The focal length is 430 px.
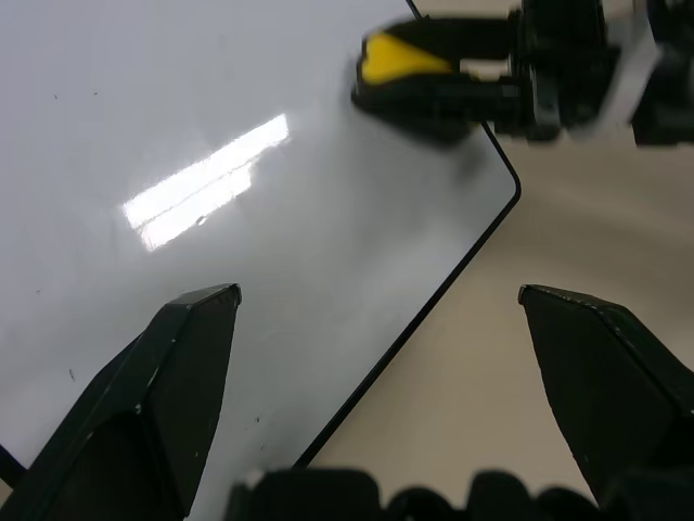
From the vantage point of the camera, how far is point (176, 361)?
0.066 meters

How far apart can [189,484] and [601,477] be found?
0.070 m

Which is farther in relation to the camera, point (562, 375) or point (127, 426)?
point (562, 375)

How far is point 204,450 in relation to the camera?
7.7 centimetres

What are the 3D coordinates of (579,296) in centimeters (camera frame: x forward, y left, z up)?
(8.7, -4.7, -0.7)

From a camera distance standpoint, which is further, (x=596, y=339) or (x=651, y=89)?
(x=651, y=89)

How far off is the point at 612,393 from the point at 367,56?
0.166m

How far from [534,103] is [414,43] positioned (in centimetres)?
6.2

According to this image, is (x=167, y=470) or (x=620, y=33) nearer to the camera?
(x=167, y=470)

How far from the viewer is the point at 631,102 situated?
168 mm

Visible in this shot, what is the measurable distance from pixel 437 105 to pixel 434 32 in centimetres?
4.3

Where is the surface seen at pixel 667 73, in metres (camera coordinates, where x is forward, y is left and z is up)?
(0.160, -0.121, 0.072)

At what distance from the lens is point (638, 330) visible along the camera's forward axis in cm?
7.1

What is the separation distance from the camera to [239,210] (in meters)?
0.161

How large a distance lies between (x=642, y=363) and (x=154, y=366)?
7.4 centimetres

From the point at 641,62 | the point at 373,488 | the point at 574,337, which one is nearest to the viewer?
the point at 373,488

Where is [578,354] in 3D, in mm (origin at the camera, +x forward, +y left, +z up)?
(80, -44, -17)

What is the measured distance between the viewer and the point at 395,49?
19.2cm

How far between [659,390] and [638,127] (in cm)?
15.6

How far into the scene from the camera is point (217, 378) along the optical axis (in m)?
0.086

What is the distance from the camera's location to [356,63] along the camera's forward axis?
205 mm

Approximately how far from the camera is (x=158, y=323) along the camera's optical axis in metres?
0.072

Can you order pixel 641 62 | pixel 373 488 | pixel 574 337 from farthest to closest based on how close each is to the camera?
pixel 641 62, pixel 574 337, pixel 373 488
